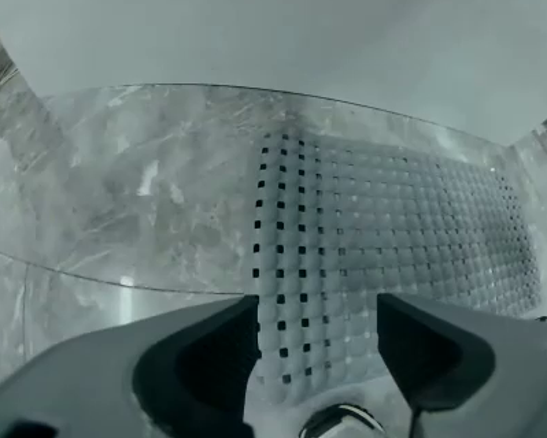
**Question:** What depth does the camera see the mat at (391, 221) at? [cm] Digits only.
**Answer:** 27.7

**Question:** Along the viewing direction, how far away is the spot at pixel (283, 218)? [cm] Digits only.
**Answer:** 28.5

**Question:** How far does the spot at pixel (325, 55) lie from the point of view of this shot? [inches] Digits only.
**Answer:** 10.7

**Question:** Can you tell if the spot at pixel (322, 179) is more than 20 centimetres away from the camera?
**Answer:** Yes

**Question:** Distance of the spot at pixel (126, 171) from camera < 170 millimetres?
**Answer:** No

